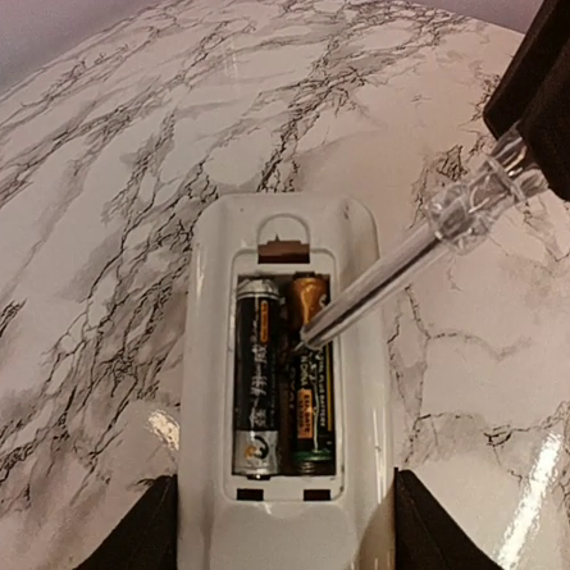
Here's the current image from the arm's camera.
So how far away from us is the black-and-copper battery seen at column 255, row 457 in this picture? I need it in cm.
About 8.3 cm.
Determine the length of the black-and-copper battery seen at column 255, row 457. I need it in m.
0.044 m or so.
